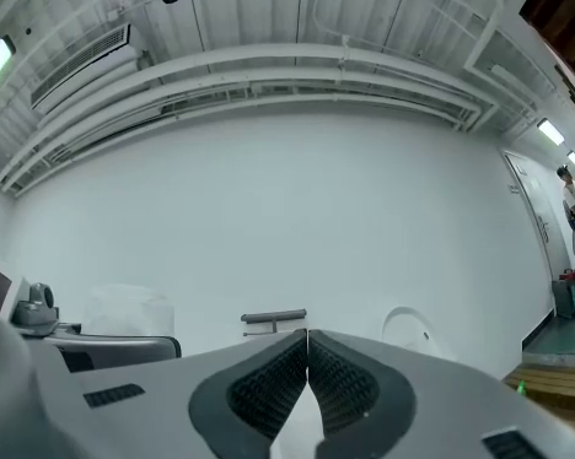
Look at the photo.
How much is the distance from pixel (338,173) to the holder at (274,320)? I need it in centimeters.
Roughly 97 centimeters.
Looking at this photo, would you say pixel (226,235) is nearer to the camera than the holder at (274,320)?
Nope
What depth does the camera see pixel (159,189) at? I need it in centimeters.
115 centimeters.
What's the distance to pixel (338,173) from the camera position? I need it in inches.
Around 46 inches.
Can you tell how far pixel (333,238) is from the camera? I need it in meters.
1.01 meters or so.
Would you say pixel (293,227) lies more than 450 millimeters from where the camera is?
Yep
